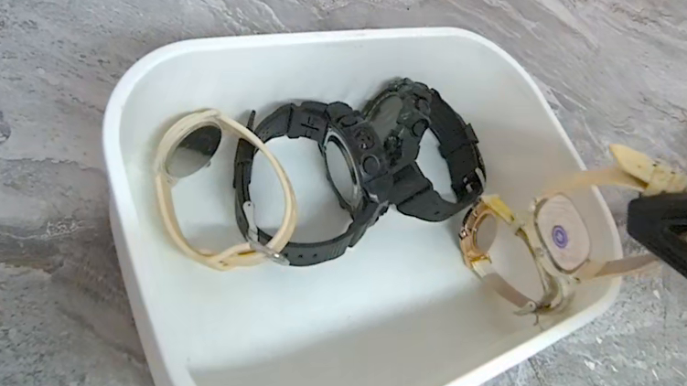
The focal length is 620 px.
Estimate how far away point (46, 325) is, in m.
0.237
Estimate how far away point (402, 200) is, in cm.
32.7
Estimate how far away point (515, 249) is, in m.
0.343
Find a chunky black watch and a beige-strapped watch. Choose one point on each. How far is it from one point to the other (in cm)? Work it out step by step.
Chunky black watch: pixel (308, 119), depth ≈ 30.5 cm
Beige-strapped watch: pixel (187, 150), depth ≈ 28.4 cm
Difference across the image ≈ 5.5 cm
Depth difference = 30.5 − 28.4 = 2.1 cm
Total distance = √(difference across the image² + depth difference²) = √(5.5² + 2.1²) = 5.9 cm
